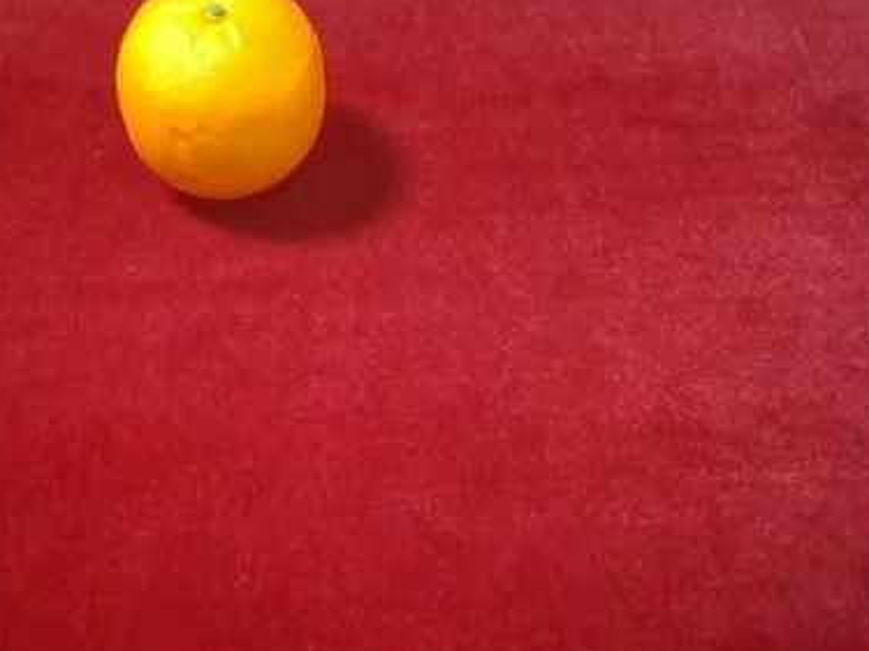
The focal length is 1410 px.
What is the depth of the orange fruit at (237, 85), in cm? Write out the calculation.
Actual span ≈ 7.1 cm
Endpoints: (117, 85), (325, 85)
Span in the image = 325 - 117 = 208 px
Distance from the camera = focal length × actual span / span in the image = 1410 × 7.1 / 208 = 48.1 cm
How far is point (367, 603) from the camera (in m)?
0.411
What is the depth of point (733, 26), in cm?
58.5
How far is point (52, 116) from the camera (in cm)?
54.3
